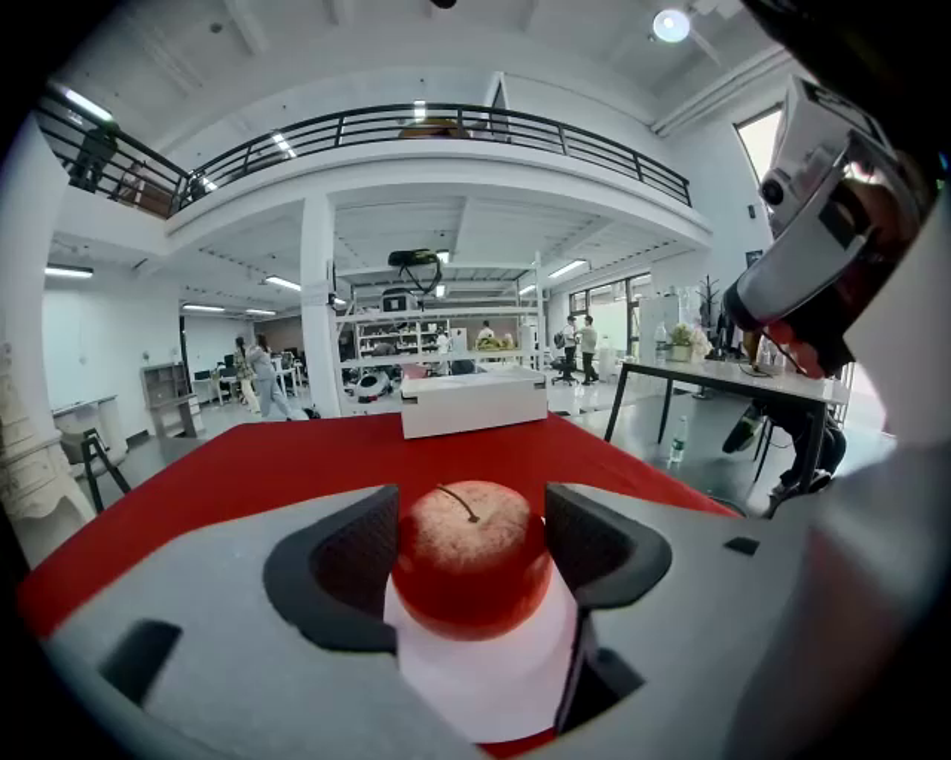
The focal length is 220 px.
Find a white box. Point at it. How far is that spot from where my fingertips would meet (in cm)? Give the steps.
Where the fingertips would meet: at (490, 480), depth ≈ 11.0 cm
White box: at (513, 394), depth ≈ 36.2 cm
Ahead = object depth - fingertip depth = 36.2 - 11.0 = 25.2 cm
Right of the fingertips ≈ 5.4 cm
Down from the fingertips ≈ -2.6 cm
Total distance = √(ahead² + right² + down²) = √(25.2² + 5.4² + (-2.6)²) = 25.9 cm
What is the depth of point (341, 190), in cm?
151.1
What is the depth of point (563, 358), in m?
5.22
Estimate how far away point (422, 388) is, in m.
0.35
